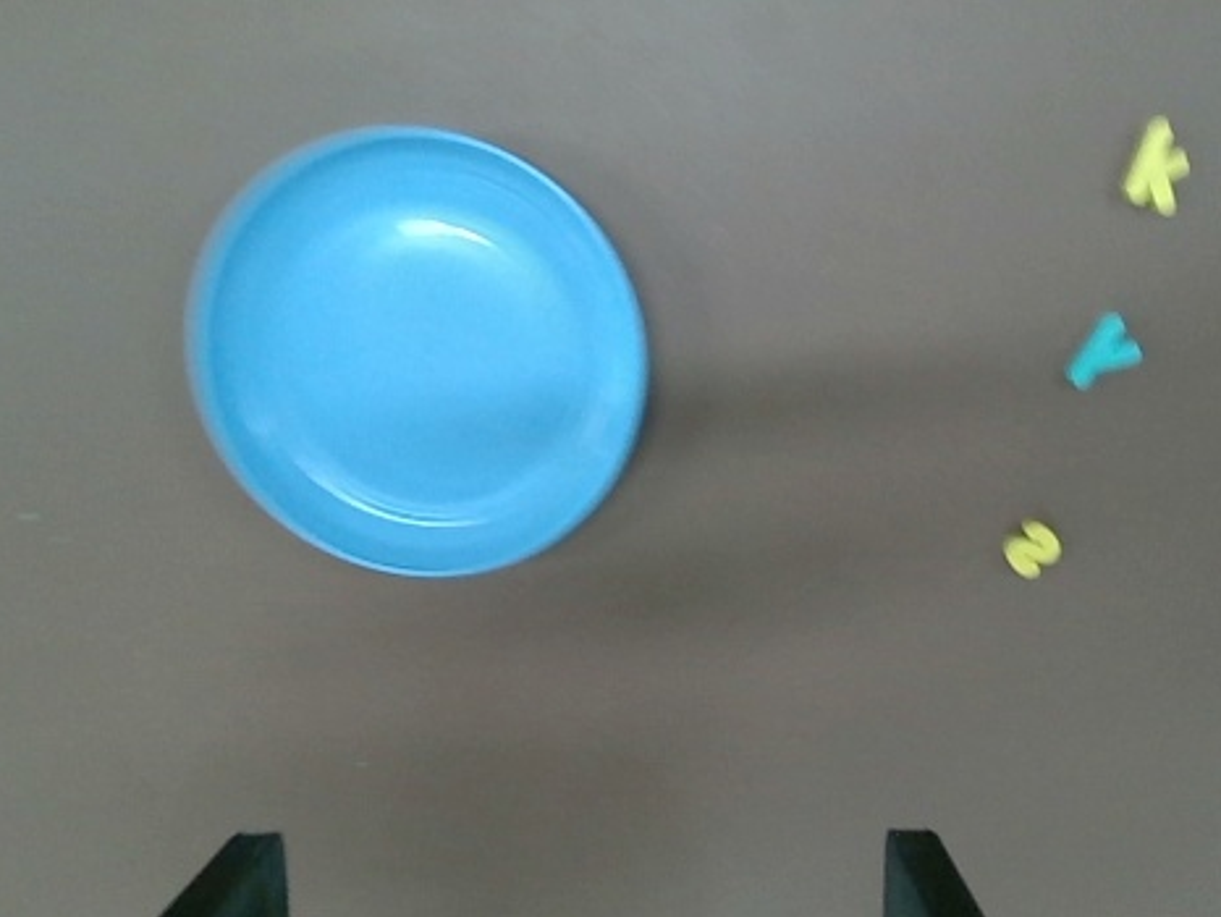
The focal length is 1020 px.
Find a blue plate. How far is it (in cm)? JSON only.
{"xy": [420, 365], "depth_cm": 46.4}
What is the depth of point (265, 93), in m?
0.440
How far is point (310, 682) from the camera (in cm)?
51.1
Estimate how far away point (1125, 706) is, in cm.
51.2
